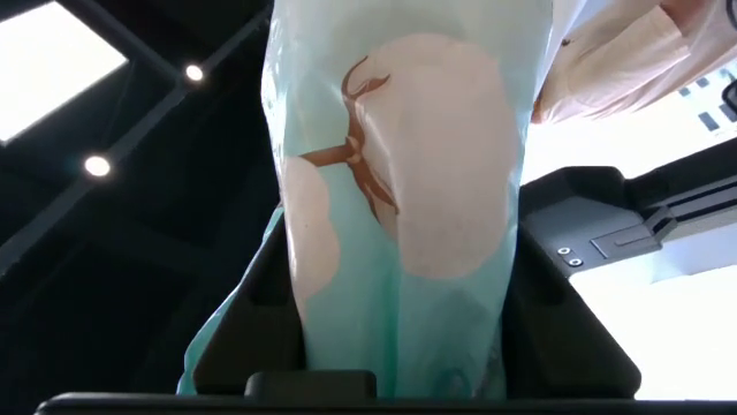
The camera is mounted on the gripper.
Question: Depth reading at the point at (x=308, y=294)? Give it in cm. Leave out the unit.
Answer: 7.7

Question: For this image, determine the depth of the point at (x=268, y=291). Give it in cm. Leave out the unit.
Answer: 8.4

Question: How far is the point at (x=308, y=294) away from the point at (x=268, y=291)? Give it in cm. Leave out the unit.
Answer: 1.2

